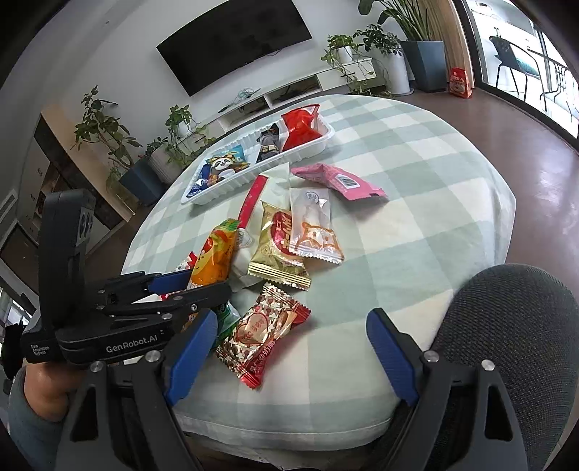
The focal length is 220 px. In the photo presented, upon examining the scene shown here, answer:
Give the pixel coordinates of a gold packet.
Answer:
[278,246]

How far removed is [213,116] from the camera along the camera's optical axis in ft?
5.894

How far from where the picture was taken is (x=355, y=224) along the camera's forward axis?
0.632 ft

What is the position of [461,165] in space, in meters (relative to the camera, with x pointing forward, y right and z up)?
(0.178, 0.189, 0.094)

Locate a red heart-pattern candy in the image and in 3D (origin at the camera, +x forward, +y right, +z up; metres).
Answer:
(262, 334), at (0.140, -0.019, -0.056)

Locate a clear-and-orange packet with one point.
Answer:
[315, 228]

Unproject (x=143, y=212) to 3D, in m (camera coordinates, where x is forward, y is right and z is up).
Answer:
(2.268, -1.812, 0.479)

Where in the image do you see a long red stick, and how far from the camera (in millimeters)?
(251, 201), 224 millimeters

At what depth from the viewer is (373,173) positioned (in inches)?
8.87

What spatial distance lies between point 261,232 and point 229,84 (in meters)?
2.258

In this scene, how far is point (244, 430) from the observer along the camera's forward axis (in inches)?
4.54

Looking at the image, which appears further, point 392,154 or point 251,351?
point 392,154

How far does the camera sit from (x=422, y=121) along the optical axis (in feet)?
0.850

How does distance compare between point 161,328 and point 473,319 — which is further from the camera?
point 161,328

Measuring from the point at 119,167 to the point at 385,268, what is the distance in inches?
115.76

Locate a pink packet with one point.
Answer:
[340, 181]

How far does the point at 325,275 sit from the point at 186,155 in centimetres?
226.6

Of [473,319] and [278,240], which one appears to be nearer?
[473,319]

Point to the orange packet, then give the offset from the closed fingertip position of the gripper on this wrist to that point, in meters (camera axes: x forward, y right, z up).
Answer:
(213, 255), offset (0.042, -0.063, 0.033)

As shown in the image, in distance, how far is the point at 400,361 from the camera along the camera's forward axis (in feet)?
0.235

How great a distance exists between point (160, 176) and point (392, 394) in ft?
8.367

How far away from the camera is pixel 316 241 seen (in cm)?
17.5

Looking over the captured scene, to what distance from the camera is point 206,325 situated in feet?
0.328
